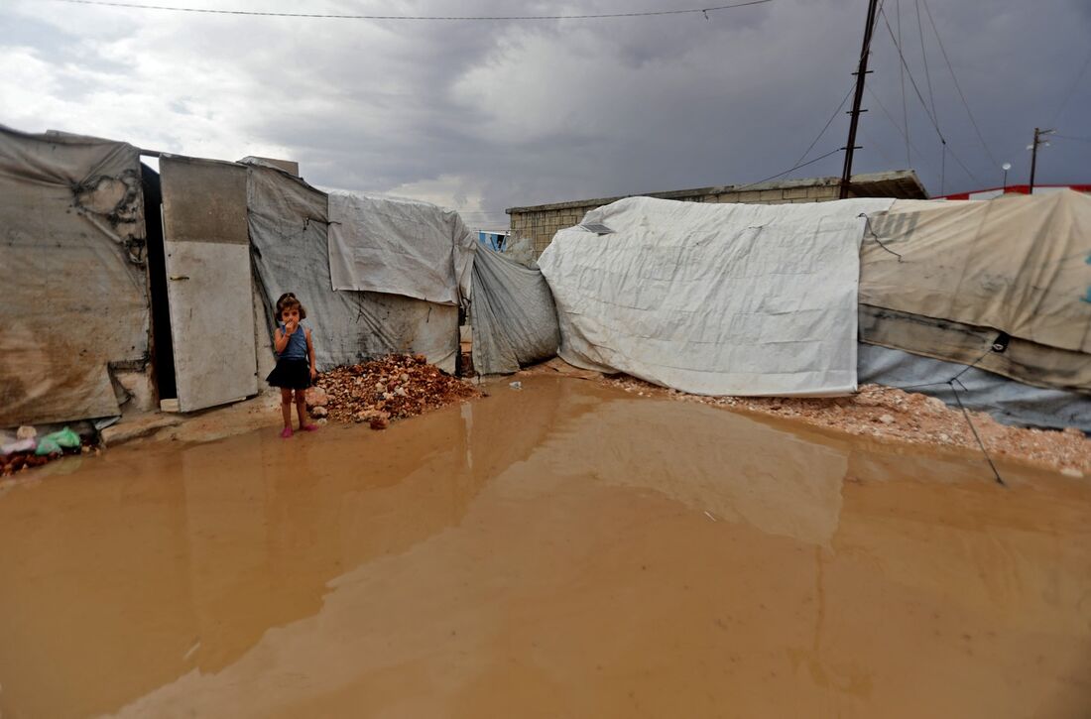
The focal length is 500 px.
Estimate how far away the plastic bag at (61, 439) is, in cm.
370.1
